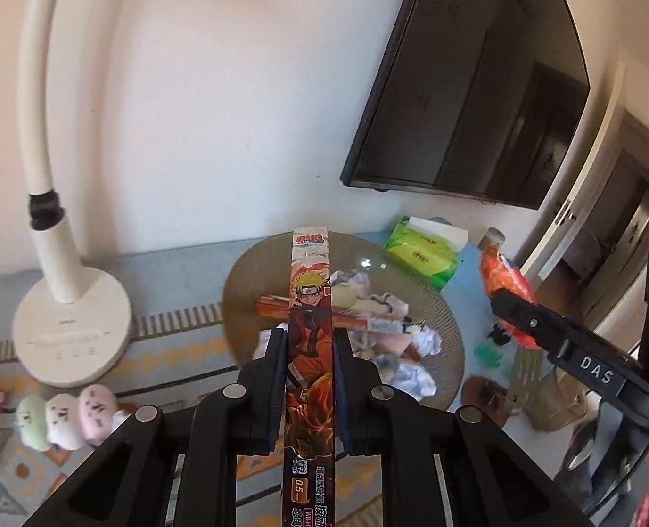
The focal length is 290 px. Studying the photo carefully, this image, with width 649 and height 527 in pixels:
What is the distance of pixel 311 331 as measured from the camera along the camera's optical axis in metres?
0.115

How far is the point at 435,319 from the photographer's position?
34.5 cm

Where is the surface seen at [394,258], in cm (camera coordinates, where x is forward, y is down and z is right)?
(39.3, -0.7, 9.7)

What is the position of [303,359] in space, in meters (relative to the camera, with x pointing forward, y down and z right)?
(0.108, 0.037, -0.008)

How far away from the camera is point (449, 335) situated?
1.053ft

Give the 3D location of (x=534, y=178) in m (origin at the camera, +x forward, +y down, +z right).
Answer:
(0.641, -0.239, 0.603)

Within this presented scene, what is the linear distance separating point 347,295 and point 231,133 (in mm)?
230

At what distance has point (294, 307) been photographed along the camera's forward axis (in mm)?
121

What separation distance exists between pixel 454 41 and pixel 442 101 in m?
0.082

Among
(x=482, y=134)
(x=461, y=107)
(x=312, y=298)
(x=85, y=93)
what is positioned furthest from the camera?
(x=482, y=134)

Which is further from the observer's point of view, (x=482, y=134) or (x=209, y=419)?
(x=482, y=134)

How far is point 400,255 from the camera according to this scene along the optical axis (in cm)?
50.2

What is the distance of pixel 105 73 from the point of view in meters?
0.173

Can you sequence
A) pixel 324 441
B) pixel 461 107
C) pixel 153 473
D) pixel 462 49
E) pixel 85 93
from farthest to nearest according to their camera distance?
pixel 461 107 → pixel 462 49 → pixel 85 93 → pixel 324 441 → pixel 153 473

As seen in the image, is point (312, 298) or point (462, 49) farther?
point (462, 49)

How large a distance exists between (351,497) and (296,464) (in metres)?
0.195

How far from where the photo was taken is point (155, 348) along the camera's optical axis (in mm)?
256

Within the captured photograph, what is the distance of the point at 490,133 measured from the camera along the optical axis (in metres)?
0.388

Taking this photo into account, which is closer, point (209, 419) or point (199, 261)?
point (209, 419)

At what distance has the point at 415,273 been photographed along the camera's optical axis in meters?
0.380

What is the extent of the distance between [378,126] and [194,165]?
0.214 meters

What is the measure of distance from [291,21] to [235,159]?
0.184 m

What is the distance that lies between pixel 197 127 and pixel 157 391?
0.921 feet
